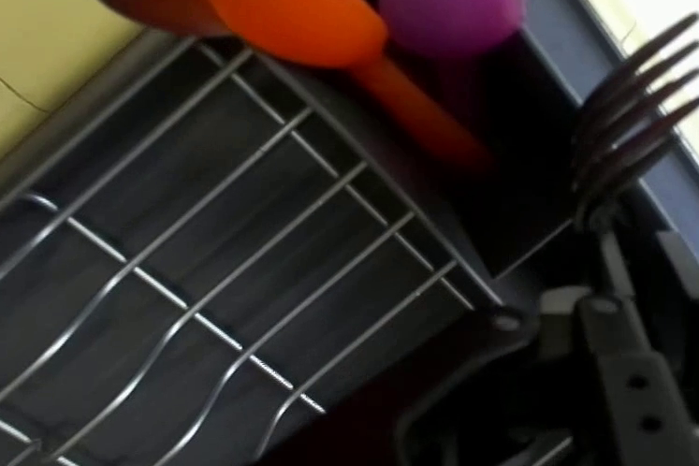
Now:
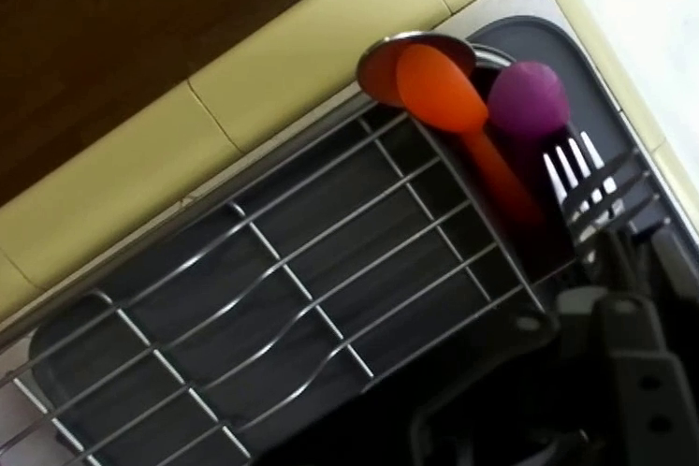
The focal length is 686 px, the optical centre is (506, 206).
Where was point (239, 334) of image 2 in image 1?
[98, 361]
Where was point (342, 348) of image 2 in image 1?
[244, 361]
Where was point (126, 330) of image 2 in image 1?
out of view
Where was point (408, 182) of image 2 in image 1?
[293, 129]
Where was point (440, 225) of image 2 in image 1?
[349, 182]
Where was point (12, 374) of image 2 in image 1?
out of view
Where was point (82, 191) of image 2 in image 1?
out of view
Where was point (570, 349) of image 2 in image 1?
on the gripper
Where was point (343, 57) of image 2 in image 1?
out of view
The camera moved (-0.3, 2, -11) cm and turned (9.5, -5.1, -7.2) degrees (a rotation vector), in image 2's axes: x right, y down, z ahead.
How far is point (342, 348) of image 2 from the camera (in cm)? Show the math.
Match in image 1: (244, 361)
Lens distortion: small
With the camera's turn undone = (244, 361) rotated by (-9.5, 5.1, 7.2) degrees = (276, 447)
Shift in y = 447 - 348 = 99 px
Pixels from centre = 447 - 206 = 241 px
Depth = (focal length * move down - pixels from centre * move ahead) / shift = (686 * 2 - 241 * (-11)) / 99 = (1372 - (-2651)) / 99 = 4023 / 99 = 40.6 cm
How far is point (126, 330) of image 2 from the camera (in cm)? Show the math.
Match in image 1: out of view, so can't triangulate
Estimated depth: about 39.8 cm
